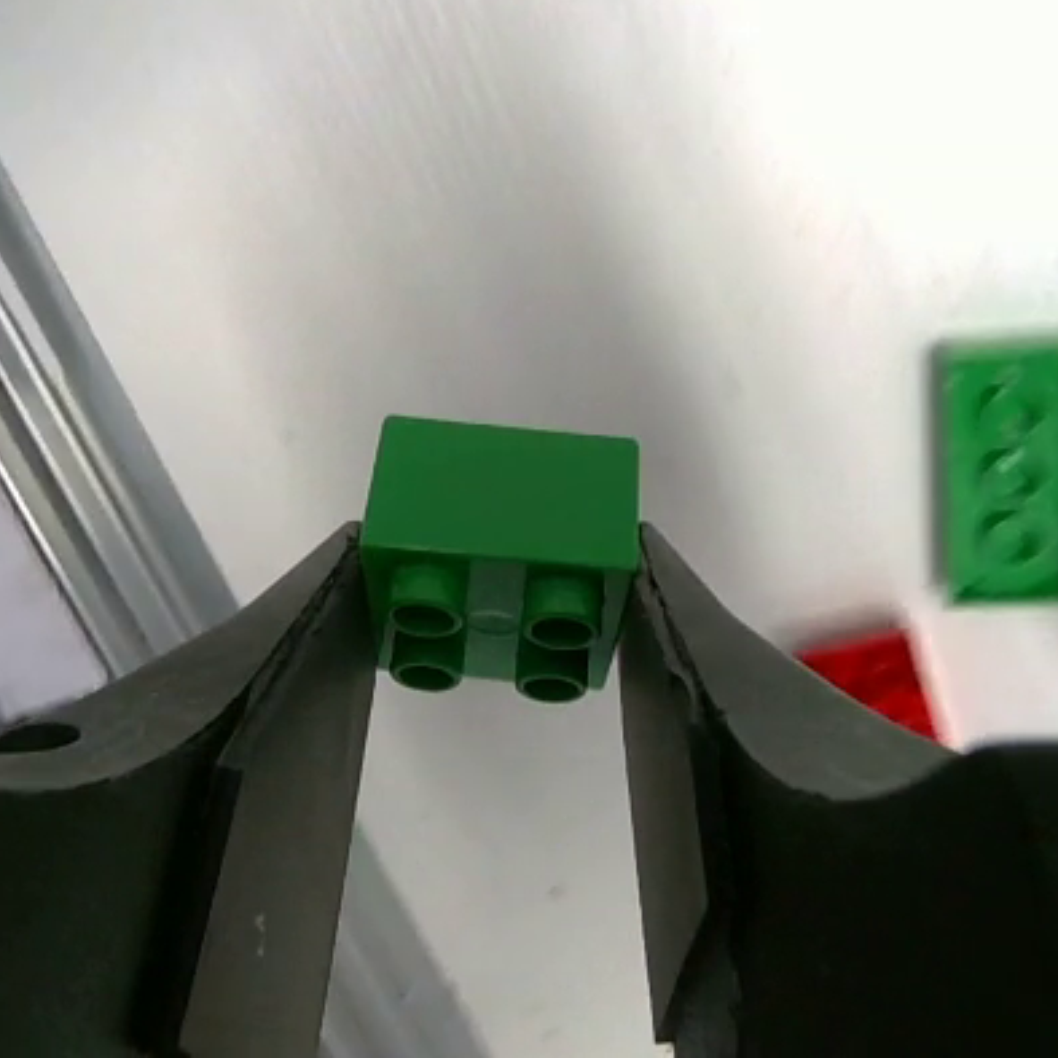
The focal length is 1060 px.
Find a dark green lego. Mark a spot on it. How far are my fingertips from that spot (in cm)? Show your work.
Where the fingertips would meet: at (501, 546), depth ≈ 14.9 cm
Dark green lego: at (500, 535), depth ≈ 11.7 cm
Forward = object depth - fingertip depth = 11.7 - 14.9 = -3.2 cm
Right of the fingertips ≈ 0.1 cm
Down from the fingertips ≈ -0.5 cm
Straight-line distance = √(forward² + right² + down²) = √((-3.2)² + 0.1² + (-0.5)²) = 3.2 cm
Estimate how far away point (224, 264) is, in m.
0.276
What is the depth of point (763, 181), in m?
0.245
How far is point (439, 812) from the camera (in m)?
0.315
